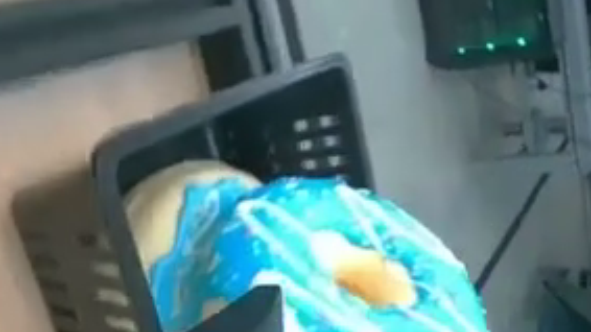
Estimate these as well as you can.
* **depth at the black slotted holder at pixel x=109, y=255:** 15 centimeters
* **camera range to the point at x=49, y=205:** 17 centimeters
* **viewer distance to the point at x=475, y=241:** 295 centimeters
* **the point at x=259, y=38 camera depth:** 25 centimeters
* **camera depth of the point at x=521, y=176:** 345 centimeters
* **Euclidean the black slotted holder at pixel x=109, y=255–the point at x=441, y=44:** 257 centimeters
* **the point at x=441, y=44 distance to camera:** 260 centimeters
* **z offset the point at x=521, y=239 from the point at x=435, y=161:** 87 centimeters
